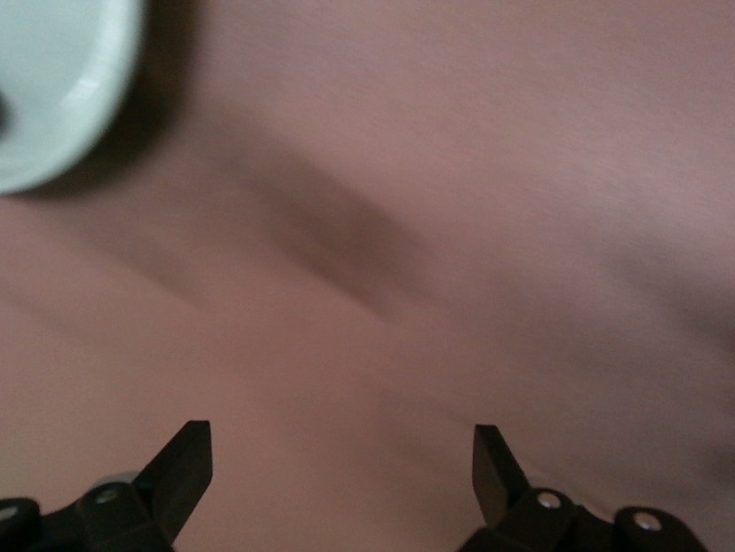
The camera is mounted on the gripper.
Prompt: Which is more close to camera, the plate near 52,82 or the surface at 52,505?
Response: the plate near 52,82

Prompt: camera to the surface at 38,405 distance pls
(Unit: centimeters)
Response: roughly 27.4 cm

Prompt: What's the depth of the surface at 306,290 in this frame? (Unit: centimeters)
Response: roughly 22.2 cm

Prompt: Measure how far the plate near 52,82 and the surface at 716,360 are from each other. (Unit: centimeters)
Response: roughly 32.8 cm

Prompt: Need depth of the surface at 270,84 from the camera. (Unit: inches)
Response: roughly 7.4 in

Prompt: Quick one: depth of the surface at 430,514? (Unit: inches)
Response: roughly 10.6 in

